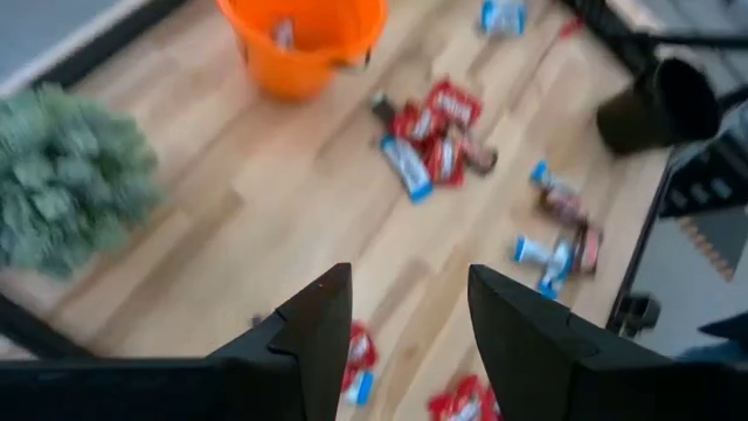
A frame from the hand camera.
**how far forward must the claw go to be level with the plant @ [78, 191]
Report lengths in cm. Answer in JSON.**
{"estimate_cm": 16.1}

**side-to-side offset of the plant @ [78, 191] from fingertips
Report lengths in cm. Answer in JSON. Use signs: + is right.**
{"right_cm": -22.5}

